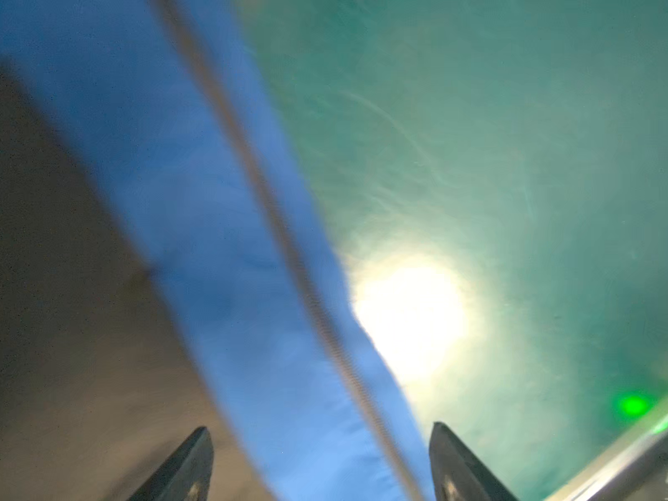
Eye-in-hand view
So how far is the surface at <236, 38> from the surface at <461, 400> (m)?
0.211 m or so.
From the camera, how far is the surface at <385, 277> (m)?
The surface at <385, 277> sits about 0.151 m away.
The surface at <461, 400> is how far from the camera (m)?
Looks like 0.165 m.
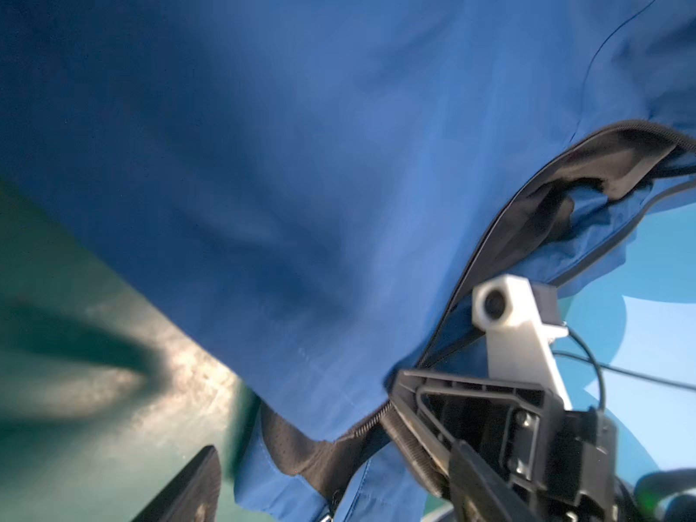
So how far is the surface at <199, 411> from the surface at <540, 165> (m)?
0.239 m or so.
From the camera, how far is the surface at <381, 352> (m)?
The surface at <381, 352> sits about 0.138 m away.
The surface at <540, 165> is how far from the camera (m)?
Looks like 0.206 m.
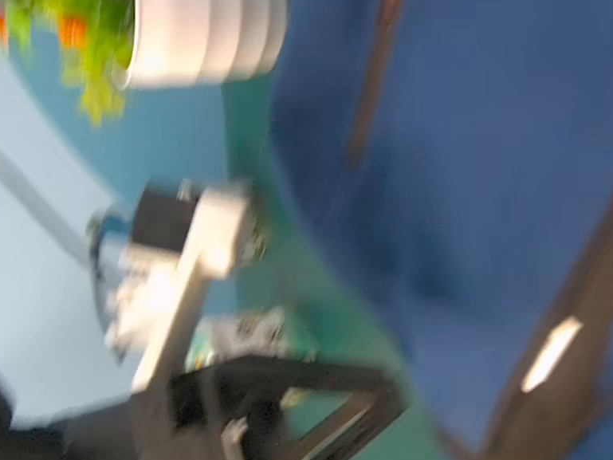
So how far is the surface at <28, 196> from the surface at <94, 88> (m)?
0.181 m or so.
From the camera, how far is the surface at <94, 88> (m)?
The surface at <94, 88> sits about 0.493 m away.
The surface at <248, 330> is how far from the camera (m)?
Looks like 0.471 m.
